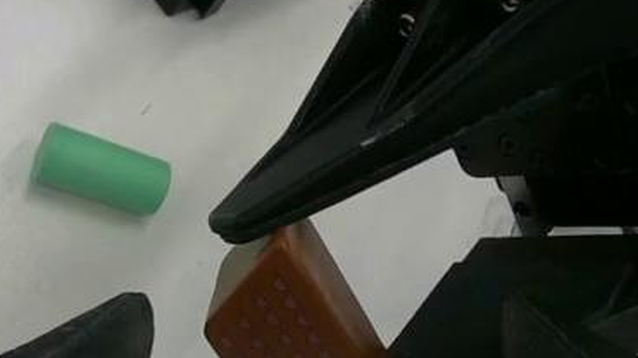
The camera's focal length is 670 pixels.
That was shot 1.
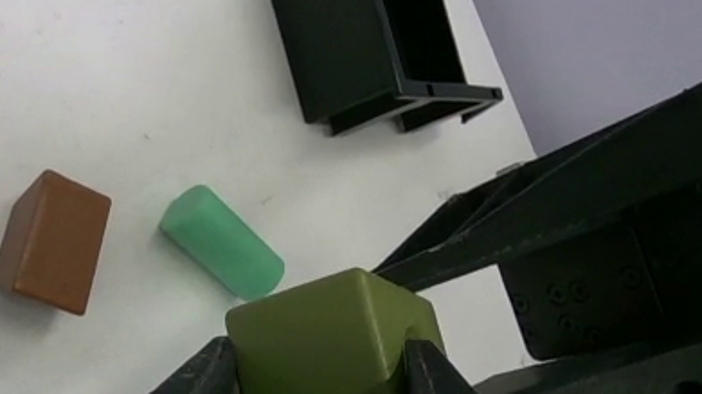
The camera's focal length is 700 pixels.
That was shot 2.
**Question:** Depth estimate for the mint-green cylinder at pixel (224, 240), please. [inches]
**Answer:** 13.4

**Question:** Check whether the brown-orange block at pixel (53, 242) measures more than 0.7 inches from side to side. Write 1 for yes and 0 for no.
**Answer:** 1

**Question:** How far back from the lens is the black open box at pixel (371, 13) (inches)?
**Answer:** 15.9

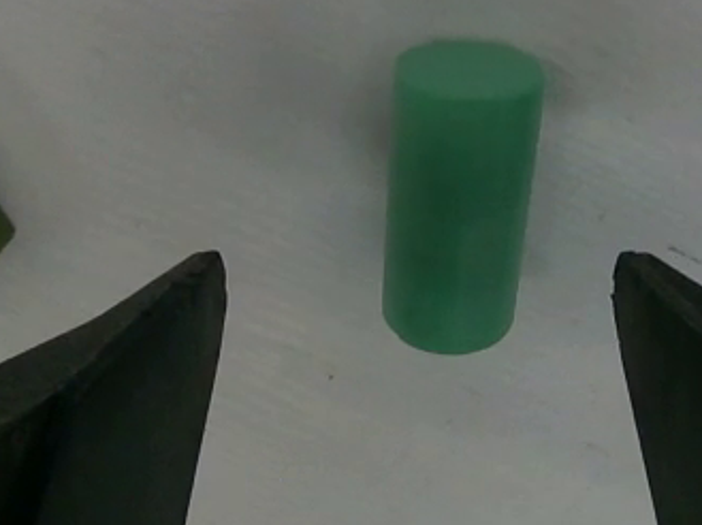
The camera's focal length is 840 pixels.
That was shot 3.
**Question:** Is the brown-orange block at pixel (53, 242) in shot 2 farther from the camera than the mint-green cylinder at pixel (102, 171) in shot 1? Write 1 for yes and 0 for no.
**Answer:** 0

